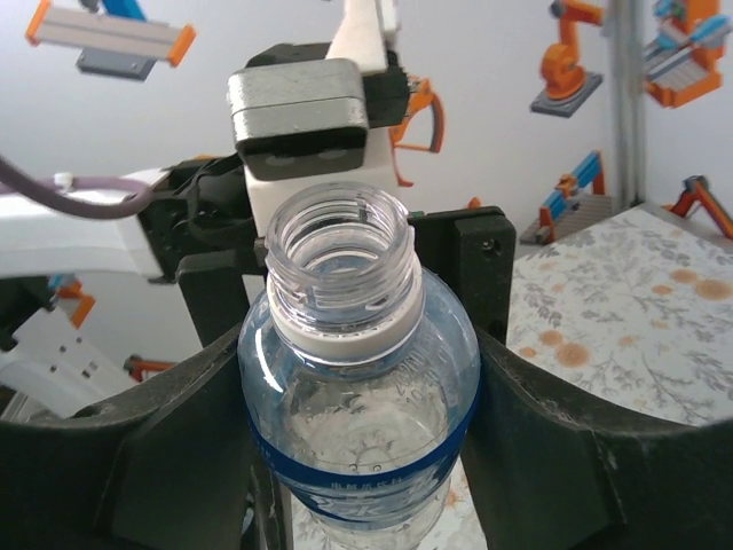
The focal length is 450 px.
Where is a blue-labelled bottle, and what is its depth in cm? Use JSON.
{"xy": [360, 348], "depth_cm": 9.2}
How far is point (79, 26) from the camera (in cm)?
53.9
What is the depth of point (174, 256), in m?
0.269
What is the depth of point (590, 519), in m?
0.064
